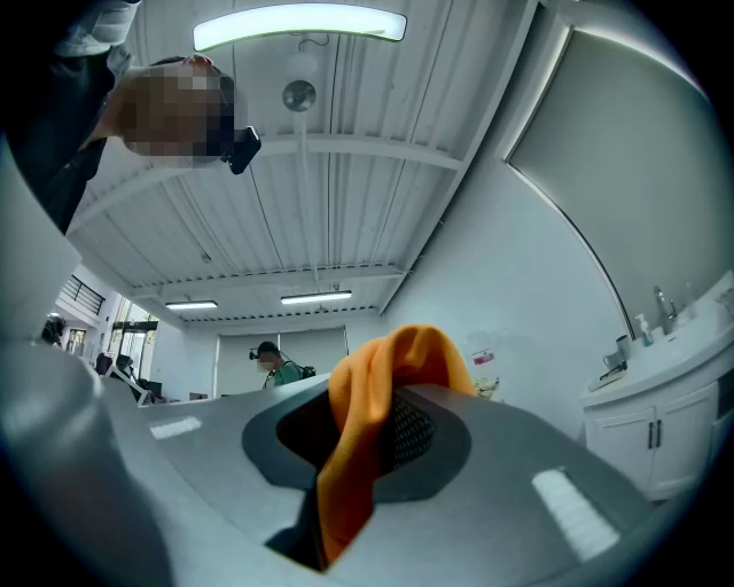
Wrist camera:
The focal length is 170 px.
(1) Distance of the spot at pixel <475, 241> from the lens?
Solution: It's 1.529 m away.
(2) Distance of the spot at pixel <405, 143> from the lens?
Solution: It's 1.182 m away.
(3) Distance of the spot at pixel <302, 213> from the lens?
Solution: It's 1.729 m away.
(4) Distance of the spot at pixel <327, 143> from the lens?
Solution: It's 1.013 m away.
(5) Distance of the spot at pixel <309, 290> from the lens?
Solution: It's 3.164 m away.
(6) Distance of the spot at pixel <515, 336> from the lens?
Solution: It's 1.153 m away.
